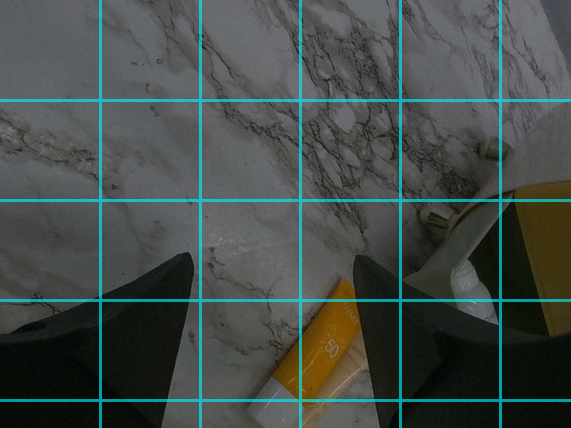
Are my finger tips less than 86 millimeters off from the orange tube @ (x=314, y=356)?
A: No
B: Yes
A: No

